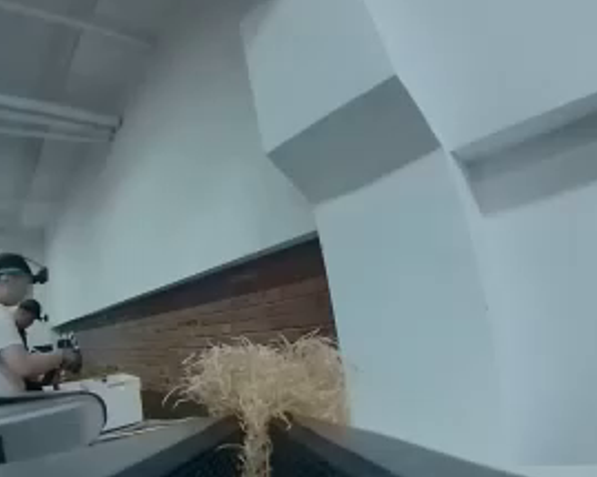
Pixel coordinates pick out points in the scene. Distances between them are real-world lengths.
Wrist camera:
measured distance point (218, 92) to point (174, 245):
76.8 cm.
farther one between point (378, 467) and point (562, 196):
Point (562, 196).
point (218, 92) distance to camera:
139.4 cm.
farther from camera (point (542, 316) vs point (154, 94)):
Point (154, 94).
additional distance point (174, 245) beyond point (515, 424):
94.5 cm.
